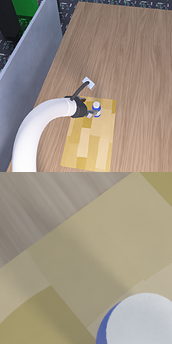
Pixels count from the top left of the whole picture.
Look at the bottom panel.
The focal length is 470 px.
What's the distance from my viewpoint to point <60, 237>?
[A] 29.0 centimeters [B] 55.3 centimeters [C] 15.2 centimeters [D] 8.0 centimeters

A

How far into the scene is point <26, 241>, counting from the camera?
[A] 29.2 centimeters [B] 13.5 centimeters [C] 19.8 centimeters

A

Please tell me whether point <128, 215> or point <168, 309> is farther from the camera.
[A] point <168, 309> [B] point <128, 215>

B

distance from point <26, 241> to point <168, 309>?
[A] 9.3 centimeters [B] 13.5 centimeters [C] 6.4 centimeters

B

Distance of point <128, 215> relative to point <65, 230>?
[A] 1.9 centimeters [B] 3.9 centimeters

B

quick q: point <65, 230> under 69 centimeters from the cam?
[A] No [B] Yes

B

